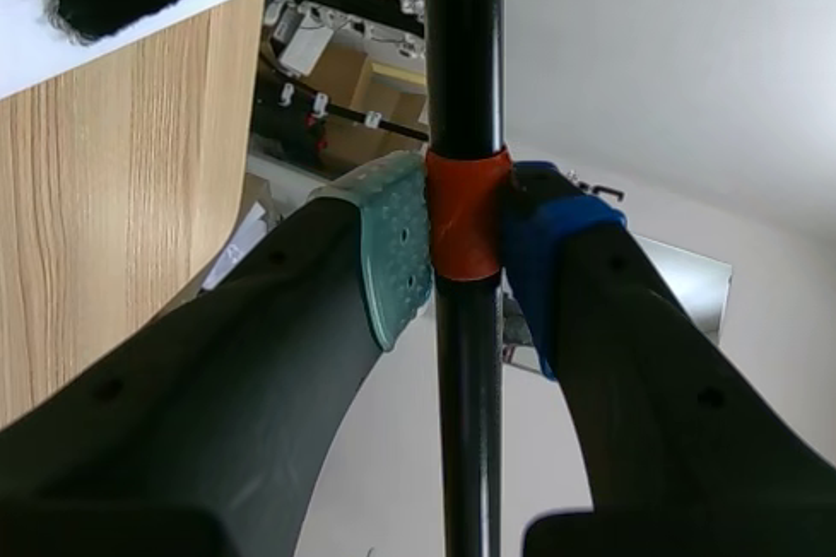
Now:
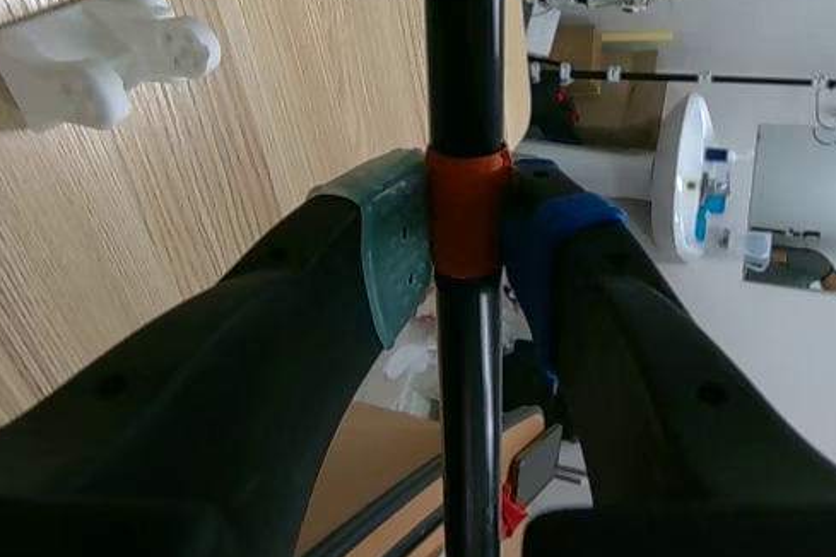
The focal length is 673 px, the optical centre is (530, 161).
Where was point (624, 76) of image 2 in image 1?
[383, 124]
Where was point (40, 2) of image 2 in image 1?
out of view
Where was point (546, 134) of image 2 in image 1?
[288, 153]
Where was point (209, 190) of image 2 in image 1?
out of view
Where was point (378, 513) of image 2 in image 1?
out of view
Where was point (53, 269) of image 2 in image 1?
out of view
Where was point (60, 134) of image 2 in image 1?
out of view
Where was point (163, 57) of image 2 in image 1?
out of view
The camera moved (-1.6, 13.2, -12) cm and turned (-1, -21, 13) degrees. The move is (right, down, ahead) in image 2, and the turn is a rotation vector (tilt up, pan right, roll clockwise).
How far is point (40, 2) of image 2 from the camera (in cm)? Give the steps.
Match in image 1: out of view, so can't triangulate
Depth ≈ 25.4 cm
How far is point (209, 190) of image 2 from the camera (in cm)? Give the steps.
Match in image 1: out of view, so can't triangulate
Depth ≈ 34.2 cm
